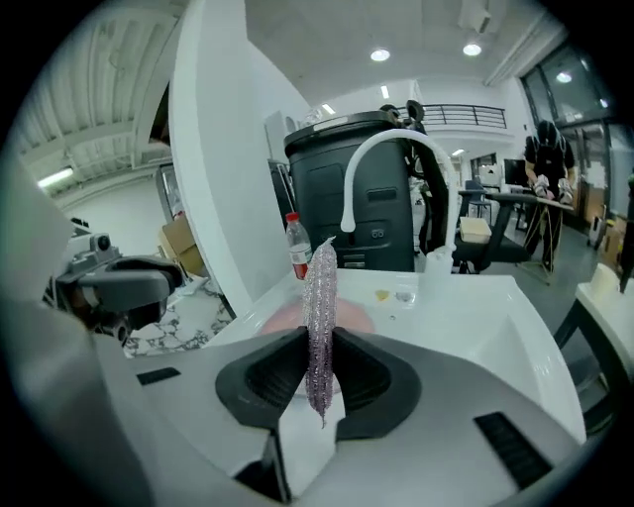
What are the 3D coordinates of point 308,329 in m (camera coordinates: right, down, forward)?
(-0.008, 0.054, 0.100)

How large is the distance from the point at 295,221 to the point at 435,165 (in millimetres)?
647

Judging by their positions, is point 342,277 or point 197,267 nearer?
point 342,277

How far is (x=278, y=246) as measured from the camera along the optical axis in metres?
0.55

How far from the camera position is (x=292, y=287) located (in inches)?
18.47

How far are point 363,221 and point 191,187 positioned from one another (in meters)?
0.65

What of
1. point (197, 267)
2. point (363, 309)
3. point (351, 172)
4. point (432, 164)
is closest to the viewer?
point (351, 172)

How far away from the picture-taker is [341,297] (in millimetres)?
390

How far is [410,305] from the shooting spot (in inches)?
12.36

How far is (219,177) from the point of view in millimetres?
334

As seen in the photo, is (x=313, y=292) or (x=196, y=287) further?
(x=196, y=287)

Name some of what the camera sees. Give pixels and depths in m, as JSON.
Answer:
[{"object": "silvery scrubber", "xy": [319, 287], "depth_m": 0.107}]

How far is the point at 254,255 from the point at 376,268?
545 mm

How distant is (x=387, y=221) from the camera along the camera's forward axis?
59.5 cm

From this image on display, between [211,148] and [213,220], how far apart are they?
0.20 meters

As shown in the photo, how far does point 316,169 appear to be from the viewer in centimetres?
59.5

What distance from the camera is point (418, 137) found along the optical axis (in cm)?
18.4

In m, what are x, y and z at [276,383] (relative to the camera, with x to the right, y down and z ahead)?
(-0.025, 0.075, 0.069)
